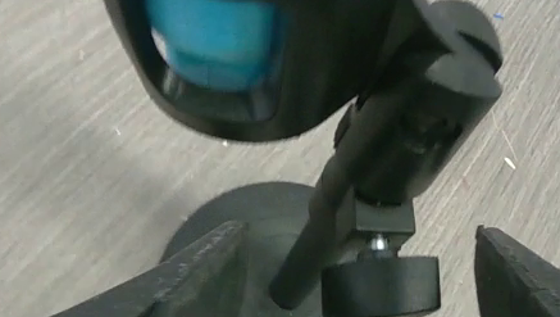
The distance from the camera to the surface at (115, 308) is 9 cm.
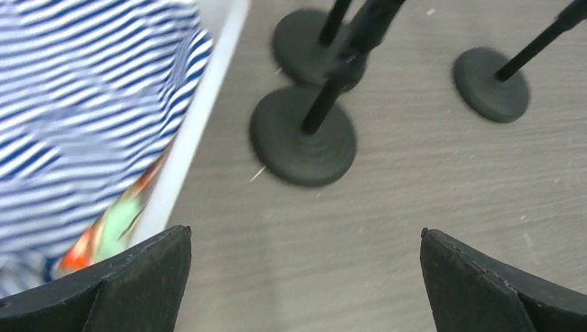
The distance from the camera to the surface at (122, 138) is 29 cm.
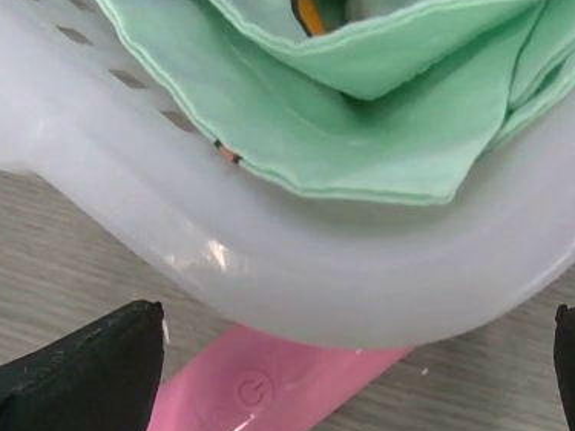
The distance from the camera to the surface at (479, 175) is 8 cm.
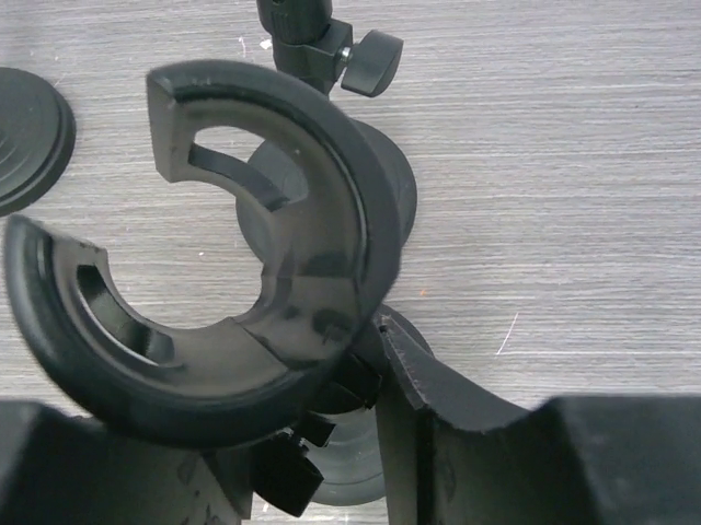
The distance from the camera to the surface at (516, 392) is 27 cm.
